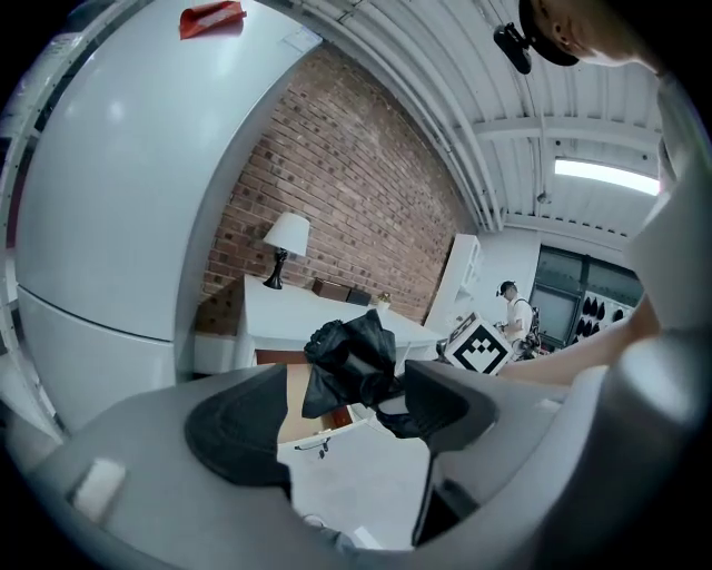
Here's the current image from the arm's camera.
- What's the distance to the umbrella @ (352, 362) from the camera position, in m? No need to be exact. Number only.
= 0.2
- What's the distance to the spot at pixel (419, 313) from the camera position, in m? No need to be exact. Number only.
= 2.1
- What's the distance to the spot at pixel (297, 316) from the camera position, in m? No need to be exact. Number only.
= 0.6
- What's the distance to the spot at pixel (337, 262) from the camera position, in m? No need to be exact. Number only.
= 1.1
- What's the distance to the spot at pixel (452, 188) from the camera position, in m? No need to be exact. Number only.
= 1.8
- What's the distance to the spot at pixel (452, 216) from the camera position, in m? No need to be exact. Number only.
= 2.0
- How far from the spot at pixel (407, 304) is the umbrella @ (352, 362), in m? No need to be exact. Number only.
= 1.7
